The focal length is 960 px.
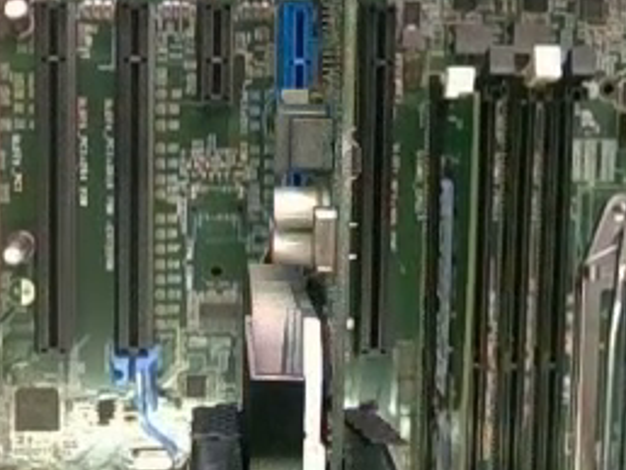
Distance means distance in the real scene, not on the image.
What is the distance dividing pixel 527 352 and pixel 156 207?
0.346 ft

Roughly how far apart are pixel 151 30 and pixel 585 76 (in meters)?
0.11

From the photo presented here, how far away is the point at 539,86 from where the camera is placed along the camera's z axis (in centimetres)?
23.9

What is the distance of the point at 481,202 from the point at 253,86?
6.7 cm

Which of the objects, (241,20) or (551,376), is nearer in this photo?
(241,20)

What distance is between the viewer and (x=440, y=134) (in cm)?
24.9

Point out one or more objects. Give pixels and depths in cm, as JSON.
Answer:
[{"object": "gpu", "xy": [280, 398], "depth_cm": 13.4}]

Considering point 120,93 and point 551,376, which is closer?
point 120,93

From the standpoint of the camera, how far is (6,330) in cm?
24.7

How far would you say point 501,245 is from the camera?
257 millimetres

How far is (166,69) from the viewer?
242 millimetres

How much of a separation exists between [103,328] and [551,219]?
121 millimetres

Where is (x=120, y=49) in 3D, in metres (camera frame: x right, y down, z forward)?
(-0.049, -0.047, 0.235)

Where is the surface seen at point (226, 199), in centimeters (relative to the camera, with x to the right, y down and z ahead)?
(-2.3, -0.9, 24.9)

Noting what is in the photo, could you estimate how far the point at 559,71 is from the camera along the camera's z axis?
233 millimetres

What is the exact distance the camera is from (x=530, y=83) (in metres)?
0.24

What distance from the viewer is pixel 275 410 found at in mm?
134
